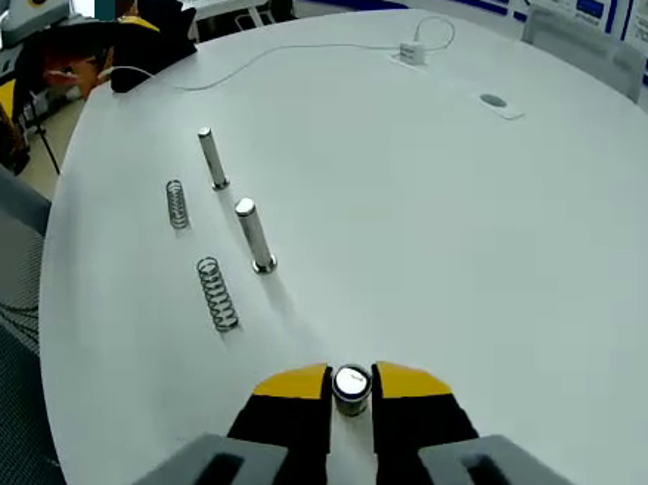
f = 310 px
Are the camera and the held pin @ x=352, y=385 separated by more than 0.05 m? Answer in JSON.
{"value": true}

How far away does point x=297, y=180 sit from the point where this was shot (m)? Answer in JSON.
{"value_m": 0.267}

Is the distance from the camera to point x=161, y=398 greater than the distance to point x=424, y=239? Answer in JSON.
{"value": false}

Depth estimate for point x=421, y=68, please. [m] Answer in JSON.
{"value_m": 0.440}

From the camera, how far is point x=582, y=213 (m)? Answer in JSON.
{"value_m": 0.222}

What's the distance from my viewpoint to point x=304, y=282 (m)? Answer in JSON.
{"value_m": 0.203}

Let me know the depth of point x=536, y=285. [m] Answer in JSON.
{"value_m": 0.183}

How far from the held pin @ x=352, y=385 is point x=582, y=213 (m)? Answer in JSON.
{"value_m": 0.272}

